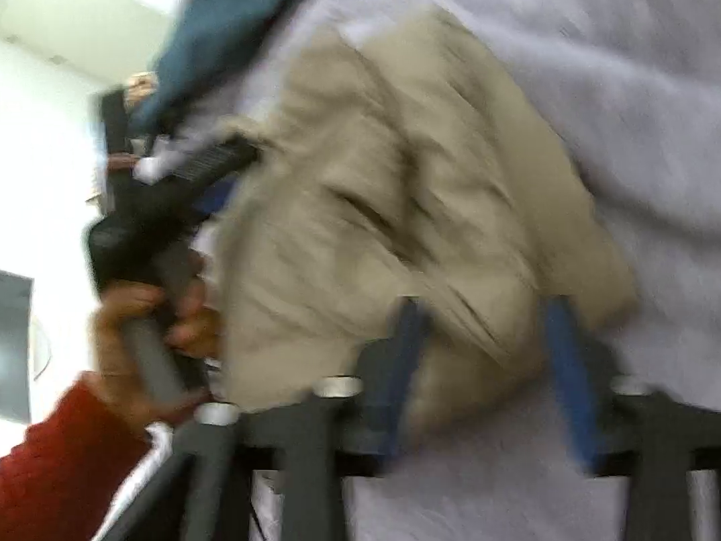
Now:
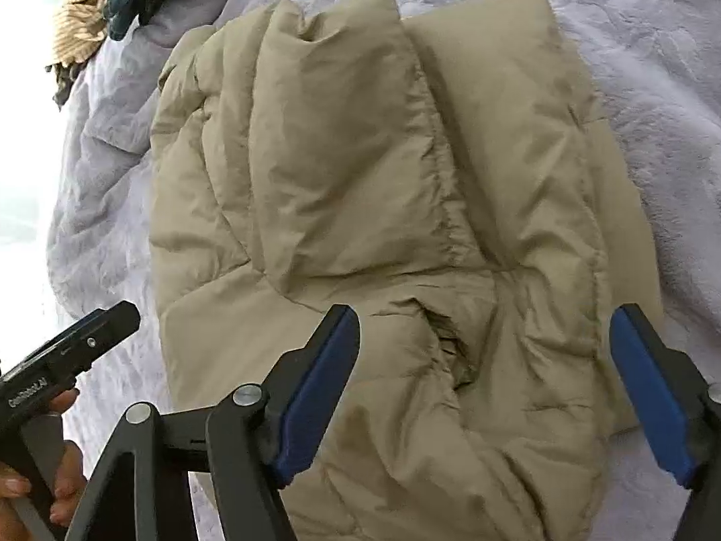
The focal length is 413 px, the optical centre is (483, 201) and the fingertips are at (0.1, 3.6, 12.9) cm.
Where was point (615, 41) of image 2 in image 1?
[518, 29]
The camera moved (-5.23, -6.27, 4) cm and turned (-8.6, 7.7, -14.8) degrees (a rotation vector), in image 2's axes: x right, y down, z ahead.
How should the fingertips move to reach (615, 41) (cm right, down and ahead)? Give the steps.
Same point in image 1: (518, 29)
Lens distortion: noticeable, but triangulation still works here
With the camera's turn undone = (518, 29) rotated by (8.6, -7.7, 14.8) degrees = (517, -38)
Disparity in x = 517 − 615 = -98 px
Pixels from centre = 517 − 483 = 34 px
Depth = (focal length × move right − pixels from centre × move ahead) ÷ disparity = (413 × (-5.23) − 34 × 4) ÷ (-98) = (-2159.99 − 136) ÷ (-98) = -2295.99 ÷ (-98) = 23.4 cm
Right of the camera ≈ 8.2 cm
Down from the camera ≈ -10.0 cm
Offset = (right, down, depth) − fingertips = (8.2, -10.0, 23.4) − (0.1, 3.6, 12.9) = (8.1, -13.6, 10.5) cm
Between the fingers? no
